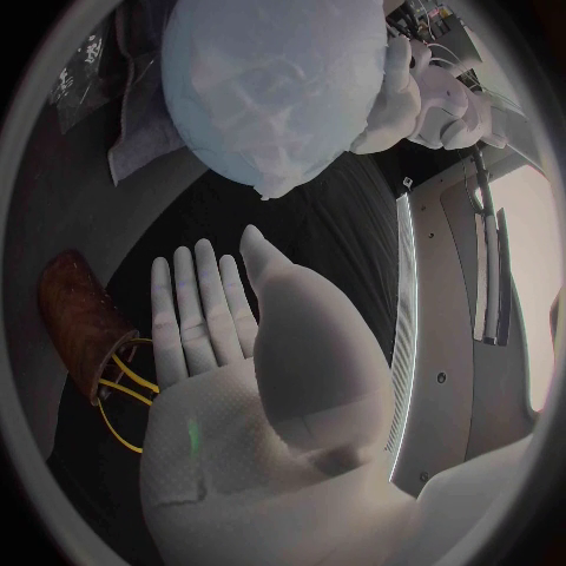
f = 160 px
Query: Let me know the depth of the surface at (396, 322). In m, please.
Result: 1.140 m.
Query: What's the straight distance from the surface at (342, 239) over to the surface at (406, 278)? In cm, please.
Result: 95.7 cm.
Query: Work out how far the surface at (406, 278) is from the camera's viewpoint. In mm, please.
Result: 1302 mm.
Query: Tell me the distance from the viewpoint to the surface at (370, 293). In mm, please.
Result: 1006 mm.
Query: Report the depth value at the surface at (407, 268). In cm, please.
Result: 135.0 cm.
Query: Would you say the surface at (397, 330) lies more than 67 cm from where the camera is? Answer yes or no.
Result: Yes.
